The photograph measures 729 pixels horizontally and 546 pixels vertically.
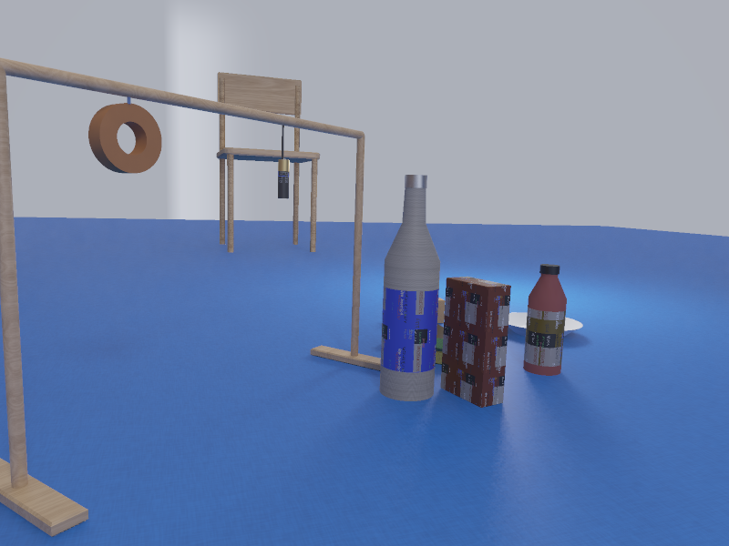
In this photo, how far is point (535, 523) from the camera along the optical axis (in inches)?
18.69

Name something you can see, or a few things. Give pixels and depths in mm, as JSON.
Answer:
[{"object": "box", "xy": [475, 339], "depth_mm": 737}, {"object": "battery", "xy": [282, 178], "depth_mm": 722}, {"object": "bottle", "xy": [410, 303], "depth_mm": 731}]

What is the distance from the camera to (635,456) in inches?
23.92

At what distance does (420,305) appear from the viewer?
2.402 ft

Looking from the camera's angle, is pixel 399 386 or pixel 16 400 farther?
pixel 399 386

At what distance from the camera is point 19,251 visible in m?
2.273

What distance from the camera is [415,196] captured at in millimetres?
735

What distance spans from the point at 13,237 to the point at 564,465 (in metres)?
0.560

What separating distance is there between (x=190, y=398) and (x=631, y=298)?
1352 mm

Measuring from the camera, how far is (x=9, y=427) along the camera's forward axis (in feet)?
1.555

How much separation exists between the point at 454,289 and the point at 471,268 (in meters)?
1.448

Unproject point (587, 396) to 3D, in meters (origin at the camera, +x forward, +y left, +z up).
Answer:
(0.791, -0.316, -0.175)

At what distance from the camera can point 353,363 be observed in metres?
0.899

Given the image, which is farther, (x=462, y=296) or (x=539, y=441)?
(x=462, y=296)

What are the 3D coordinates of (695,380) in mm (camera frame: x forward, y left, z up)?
(877, -520, -170)

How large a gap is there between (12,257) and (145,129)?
0.579 feet

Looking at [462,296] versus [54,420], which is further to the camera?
[462,296]

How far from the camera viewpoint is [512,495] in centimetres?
51.9
